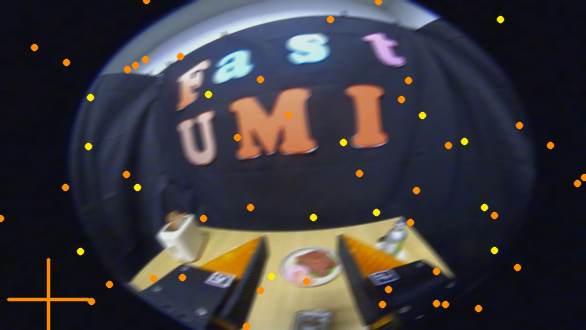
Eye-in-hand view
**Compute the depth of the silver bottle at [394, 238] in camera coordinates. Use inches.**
13.0 inches

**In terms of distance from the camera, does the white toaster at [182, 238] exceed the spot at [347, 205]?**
no

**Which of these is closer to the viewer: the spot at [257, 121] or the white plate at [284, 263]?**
the white plate at [284, 263]

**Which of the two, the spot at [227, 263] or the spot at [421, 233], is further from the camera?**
the spot at [421, 233]

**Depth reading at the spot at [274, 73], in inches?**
23.8 inches

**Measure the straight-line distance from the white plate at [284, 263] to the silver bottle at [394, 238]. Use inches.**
14.4 inches

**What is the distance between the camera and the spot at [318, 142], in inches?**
26.0 inches

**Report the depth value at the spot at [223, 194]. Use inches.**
34.0 inches

